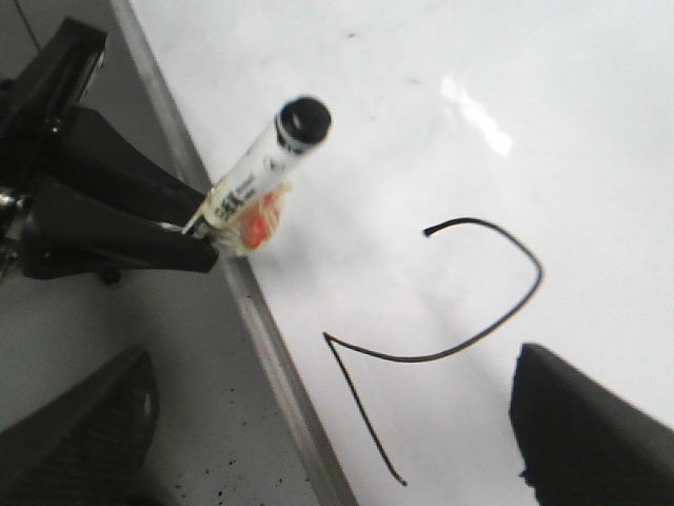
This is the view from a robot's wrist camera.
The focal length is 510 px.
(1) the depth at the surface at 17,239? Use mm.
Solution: 181mm
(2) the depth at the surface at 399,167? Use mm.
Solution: 256mm
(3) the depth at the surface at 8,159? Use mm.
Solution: 176mm
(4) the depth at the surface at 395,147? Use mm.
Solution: 259mm
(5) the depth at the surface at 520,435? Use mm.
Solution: 100mm
